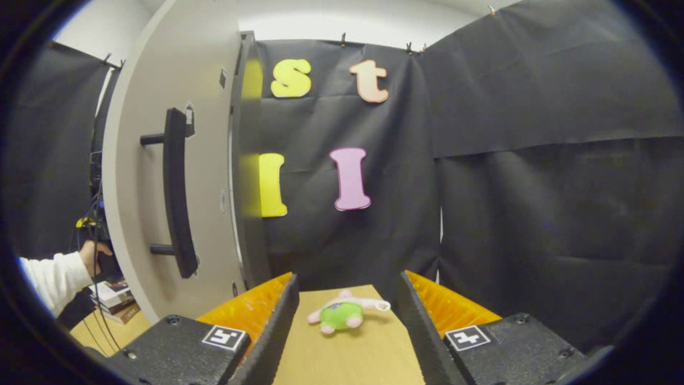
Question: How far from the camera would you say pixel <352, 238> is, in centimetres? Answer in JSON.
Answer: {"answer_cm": 100.7}

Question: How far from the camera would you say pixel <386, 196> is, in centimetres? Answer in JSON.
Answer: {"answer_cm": 102.8}

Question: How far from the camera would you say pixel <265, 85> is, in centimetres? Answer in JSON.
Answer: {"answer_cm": 94.3}

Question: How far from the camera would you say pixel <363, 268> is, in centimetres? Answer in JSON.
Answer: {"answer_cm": 101.6}

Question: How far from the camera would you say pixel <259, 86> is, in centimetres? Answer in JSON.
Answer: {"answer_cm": 67.8}

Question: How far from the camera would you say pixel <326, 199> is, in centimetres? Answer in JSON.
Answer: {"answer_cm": 97.9}

